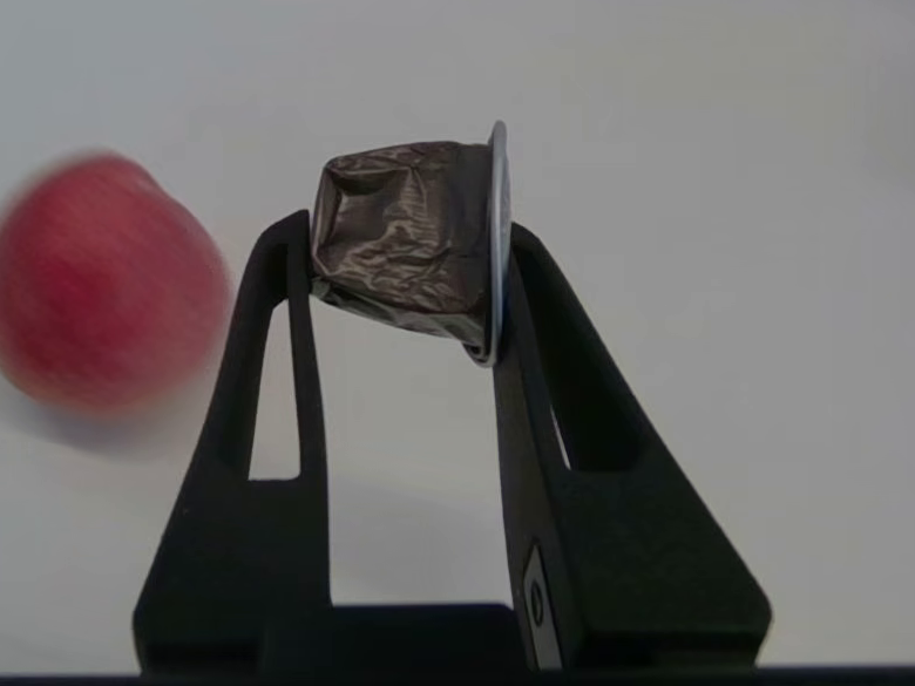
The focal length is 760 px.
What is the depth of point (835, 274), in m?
0.257
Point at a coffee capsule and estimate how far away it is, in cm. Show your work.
Pixel: (407, 239)
Edges: (311, 243), (509, 243)
Span in the image = 509 - 311 = 198 px
Actual span ≈ 2.9 cm
Distance = focal length · actual span / span in the image = 760 · 2.9 / 198 = 11.1 cm
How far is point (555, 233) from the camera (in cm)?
27.3
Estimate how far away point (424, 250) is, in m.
0.108
